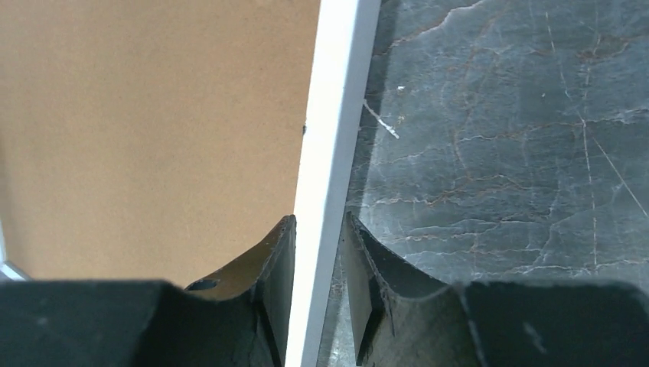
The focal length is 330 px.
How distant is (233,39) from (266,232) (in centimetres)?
11.1

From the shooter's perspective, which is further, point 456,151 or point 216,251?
point 216,251

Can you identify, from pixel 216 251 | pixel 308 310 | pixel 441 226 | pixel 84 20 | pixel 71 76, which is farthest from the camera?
pixel 71 76

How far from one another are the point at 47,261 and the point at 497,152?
44.2cm

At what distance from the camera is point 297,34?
0.540 feet

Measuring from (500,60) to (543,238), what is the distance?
79mm

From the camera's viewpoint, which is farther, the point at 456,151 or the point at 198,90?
the point at 198,90

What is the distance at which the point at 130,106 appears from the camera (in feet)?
0.772

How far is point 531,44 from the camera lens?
5.19 inches

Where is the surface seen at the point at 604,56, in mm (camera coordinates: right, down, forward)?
(105, -48, 122)

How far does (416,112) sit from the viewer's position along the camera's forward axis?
15.9 cm

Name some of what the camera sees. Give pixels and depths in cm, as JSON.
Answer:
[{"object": "rail", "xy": [337, 115], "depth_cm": 15.6}, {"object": "board", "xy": [153, 130], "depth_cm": 22.8}]

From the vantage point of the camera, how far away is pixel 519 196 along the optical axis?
145 mm

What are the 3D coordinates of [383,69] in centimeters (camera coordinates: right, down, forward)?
(3.0, -5.6, 16.2)

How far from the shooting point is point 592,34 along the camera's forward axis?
0.402 feet

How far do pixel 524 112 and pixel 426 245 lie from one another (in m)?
0.076

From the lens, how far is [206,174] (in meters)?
0.212

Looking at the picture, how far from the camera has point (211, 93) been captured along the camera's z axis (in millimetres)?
198
